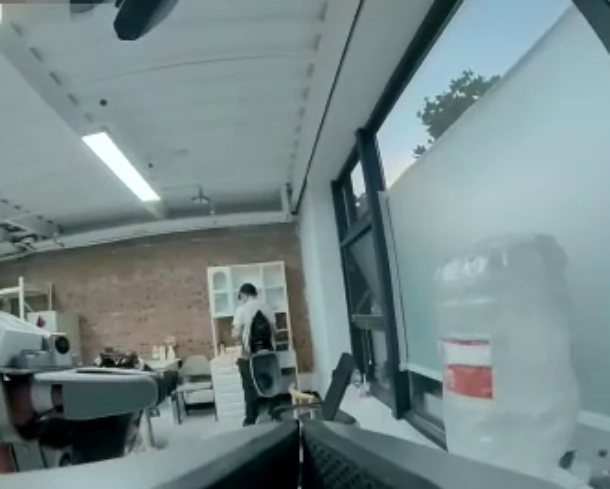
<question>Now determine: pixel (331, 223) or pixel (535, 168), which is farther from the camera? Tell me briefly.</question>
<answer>Pixel (331, 223).</answer>
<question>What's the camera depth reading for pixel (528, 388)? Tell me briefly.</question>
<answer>It's roughly 0.32 metres from the lens.</answer>
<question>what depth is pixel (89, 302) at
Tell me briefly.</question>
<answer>3.39 metres, roughly.</answer>
